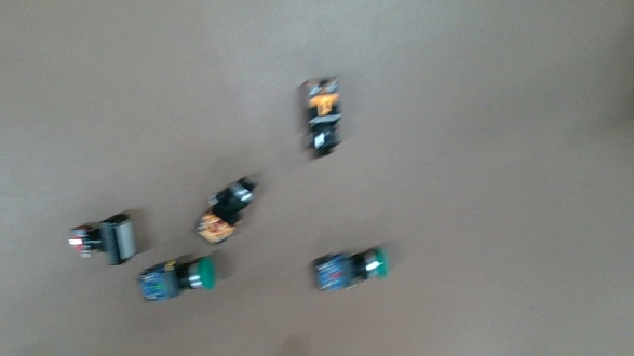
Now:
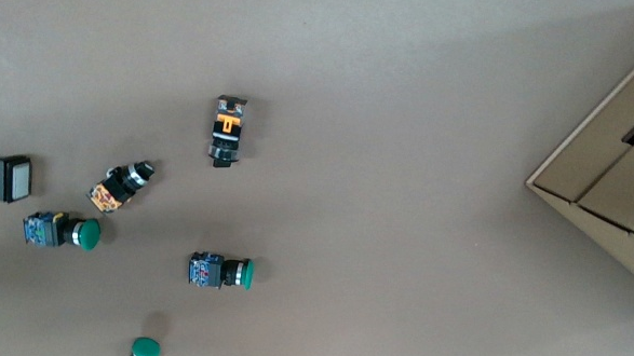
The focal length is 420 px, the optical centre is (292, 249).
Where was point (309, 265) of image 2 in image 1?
[439, 233]
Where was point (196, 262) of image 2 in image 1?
[322, 267]
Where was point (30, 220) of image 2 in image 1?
[145, 277]
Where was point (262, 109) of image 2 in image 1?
[350, 81]
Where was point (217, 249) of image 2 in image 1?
[340, 247]
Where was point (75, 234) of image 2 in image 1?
[192, 277]
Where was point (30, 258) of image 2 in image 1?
[151, 320]
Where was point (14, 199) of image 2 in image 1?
[124, 259]
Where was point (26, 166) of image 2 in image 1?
[128, 222]
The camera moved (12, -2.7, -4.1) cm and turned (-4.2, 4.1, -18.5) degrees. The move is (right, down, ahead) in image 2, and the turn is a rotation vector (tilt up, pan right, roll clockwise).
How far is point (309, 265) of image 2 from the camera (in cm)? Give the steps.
Same point in image 1: (439, 233)
Lens distortion: small
Corrected for the turn = (439, 233) rotated by (4.2, -4.1, 18.5) degrees = (409, 245)
Parallax in x = 409 - 309 = 100 px
Pixels from centre = 409 - 292 = 117 px
Depth = (focal length * move right - pixels from centre * move ahead) / parallax = (420 * 12 - 117 * (-4.1)) / 100 = (5040 - (-479.7)) / 100 = 5519.7 / 100 = 55.2 cm
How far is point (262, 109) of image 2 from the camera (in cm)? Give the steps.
Same point in image 1: (350, 81)
Lens distortion: small
Corrected for the turn = (350, 81) rotated by (4.2, -4.1, 18.5) degrees = (377, 70)
Parallax in x = 377 - 262 = 115 px
Pixels from centre = 377 - 292 = 85 px
Depth = (focal length * move right - pixels from centre * move ahead) / parallax = (420 * 12 - 85 * (-4.1)) / 115 = (5040 - (-348.5)) / 115 = 5388.5 / 115 = 46.9 cm
